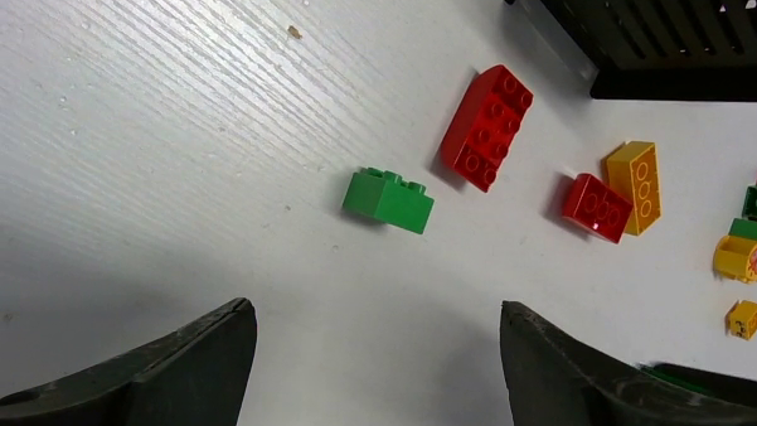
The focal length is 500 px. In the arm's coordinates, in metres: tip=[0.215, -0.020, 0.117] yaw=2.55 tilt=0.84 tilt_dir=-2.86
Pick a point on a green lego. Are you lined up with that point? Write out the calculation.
Green lego: at (379, 194)
Going straight down, the gripper lands at: (251, 240)
Gap right in the picture ≈ 0.052 m
Gap up in the picture ≈ 0.021 m
Picture right, in the arm's axes = (cos(yaw), sin(yaw)) = (cos(2.55), sin(2.55)) = (-0.830, 0.558)
Picture up, in the arm's axes = (-sin(yaw), cos(yaw)) = (-0.558, -0.830)
Move = gap right × picture right + gap up × picture up = 0.052 × (-0.830, 0.558) + 0.021 × (-0.558, -0.830) = (-0.055, 0.012) m
Target = tip + move = (0.215, -0.020) + (-0.055, 0.012) = (0.160, -0.008) m
Distance to move = √((-0.055)² + 0.012²) = 0.056 m
Lined up (within 0.02 m)? 0.056 ≥ 0.02, so no
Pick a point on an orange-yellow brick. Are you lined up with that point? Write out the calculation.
Orange-yellow brick: at (631, 165)
Going straight down, the gripper lands at: (251, 240)
Gap right in the picture ≈ 0.265 m
Gap up in the picture ≈ 0.022 m
Picture right, in the arm's axes = (cos(yaw), sin(yaw)) = (cos(2.55), sin(2.55)) = (-0.830, 0.558)
Picture up, in the arm's axes = (-sin(yaw), cos(yaw)) = (-0.558, -0.830)
Move = gap right × picture right + gap up × picture up = 0.265 × (-0.830, 0.558) + 0.022 × (-0.558, -0.830) = (-0.232, 0.130) m
Target = tip + move = (0.215, -0.020) + (-0.232, 0.130) = (-0.017, 0.110) m
Distance to move = √((-0.232)² + 0.130²) = 0.266 m
Lined up (within 0.02 m)? 0.266 ≥ 0.02, so no
